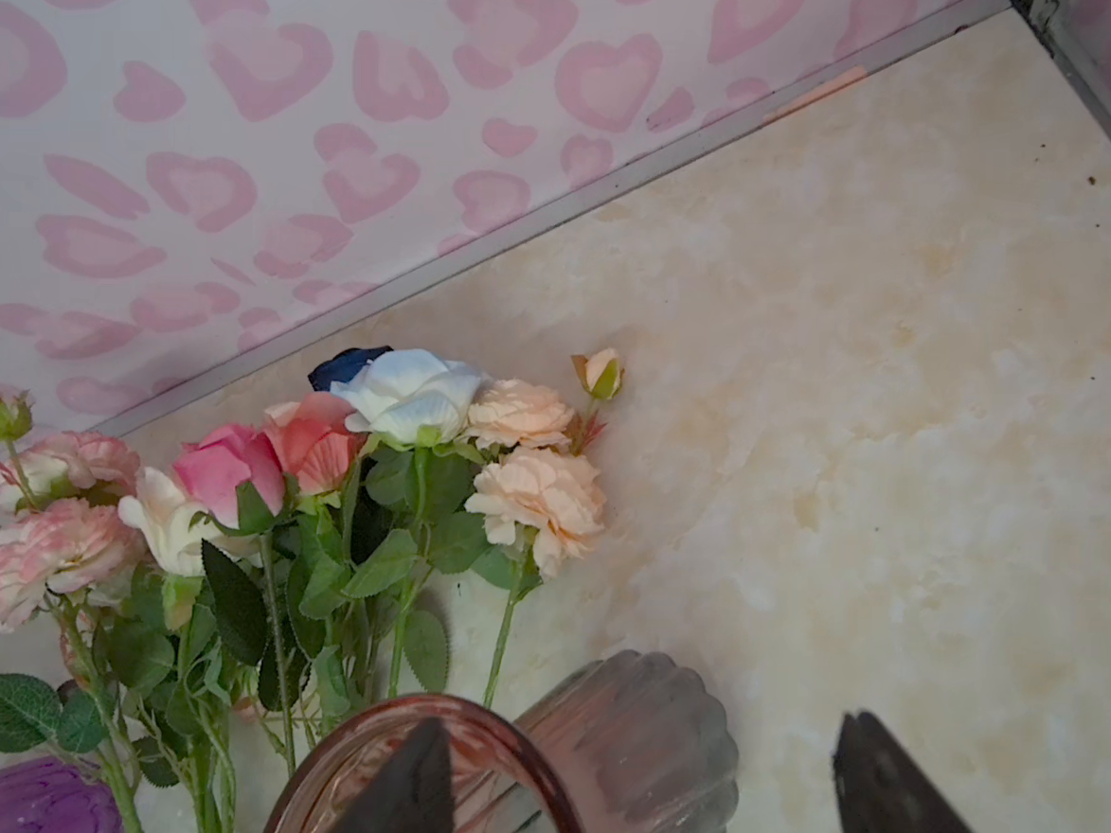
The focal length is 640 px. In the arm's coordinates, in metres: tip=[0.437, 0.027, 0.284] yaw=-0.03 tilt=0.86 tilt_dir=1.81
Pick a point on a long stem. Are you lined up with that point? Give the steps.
Long stem: pixel (270, 534)
Going straight down, the gripper lands at: (786, 671)
Error right in the image ≈ -0.284 m
Error up in the image ≈ 0.072 m
Image right, in the arm's axes = (cos(yaw), sin(yaw)) = (cos(-0.03), sin(-0.03)) = (1.000, -0.030)
Image up, in the arm's axes = (-sin(yaw), cos(yaw)) = (0.030, 1.000)
Move = error right × image right + error up × image up = -0.284 × (1.000, -0.030) + 0.072 × (0.030, 1.000) = (-0.282, 0.081) m
New position = tip + move = (0.437, 0.027) + (-0.282, 0.081) = (0.155, 0.108) m
Length of the move = √((-0.282)² + 0.081²) = 0.293 m
Lined up (within 0.02 m)? 0.293 ≥ 0.02, so no
